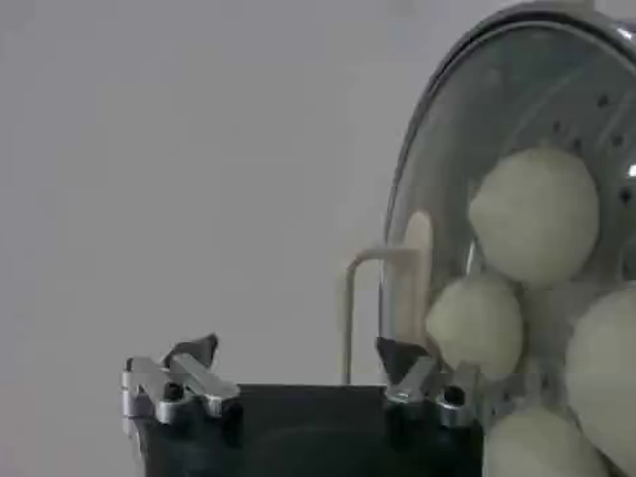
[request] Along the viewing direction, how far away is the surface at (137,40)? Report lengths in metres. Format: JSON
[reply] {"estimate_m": 0.517}
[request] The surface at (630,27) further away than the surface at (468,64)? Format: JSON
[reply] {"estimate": false}
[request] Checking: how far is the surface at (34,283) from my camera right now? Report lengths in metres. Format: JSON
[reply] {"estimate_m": 0.535}
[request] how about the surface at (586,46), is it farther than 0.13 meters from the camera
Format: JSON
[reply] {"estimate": true}
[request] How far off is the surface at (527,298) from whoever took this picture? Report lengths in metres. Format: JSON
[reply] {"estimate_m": 0.299}
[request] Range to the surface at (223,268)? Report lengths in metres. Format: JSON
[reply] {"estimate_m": 0.563}
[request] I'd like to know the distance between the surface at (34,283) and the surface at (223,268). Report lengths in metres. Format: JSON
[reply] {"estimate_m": 0.251}
